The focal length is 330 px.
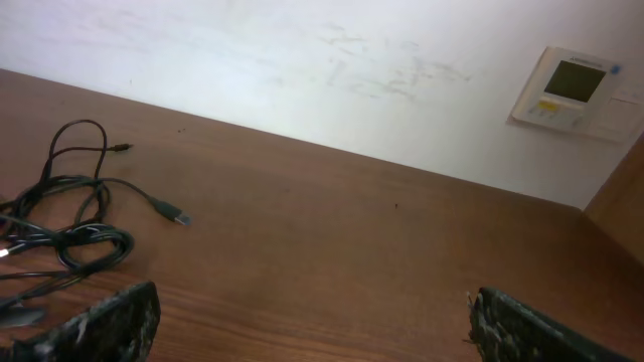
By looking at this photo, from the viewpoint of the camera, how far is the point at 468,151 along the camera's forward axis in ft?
2.04

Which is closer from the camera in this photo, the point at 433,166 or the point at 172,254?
the point at 172,254

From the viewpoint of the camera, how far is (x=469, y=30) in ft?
1.71

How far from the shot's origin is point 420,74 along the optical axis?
1.833ft

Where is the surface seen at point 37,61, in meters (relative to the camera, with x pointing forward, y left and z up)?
(0.580, 0.505, 0.213)

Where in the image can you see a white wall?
(302, 61)

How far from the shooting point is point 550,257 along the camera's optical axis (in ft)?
1.56

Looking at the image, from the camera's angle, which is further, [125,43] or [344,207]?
[125,43]

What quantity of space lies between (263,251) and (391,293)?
0.464ft

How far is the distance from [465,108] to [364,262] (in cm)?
37.2

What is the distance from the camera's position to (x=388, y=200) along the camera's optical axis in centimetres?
50.5

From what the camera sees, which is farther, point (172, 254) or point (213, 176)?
point (213, 176)

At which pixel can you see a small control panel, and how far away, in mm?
(576, 87), 544 mm

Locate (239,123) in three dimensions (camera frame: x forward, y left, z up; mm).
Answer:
(617, 149, 108)

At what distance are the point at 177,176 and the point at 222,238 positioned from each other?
135 mm

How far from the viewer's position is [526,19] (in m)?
0.51

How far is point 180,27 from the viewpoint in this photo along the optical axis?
54.1cm

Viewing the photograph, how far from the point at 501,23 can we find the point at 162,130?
0.57 meters

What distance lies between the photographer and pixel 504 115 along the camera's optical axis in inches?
22.98
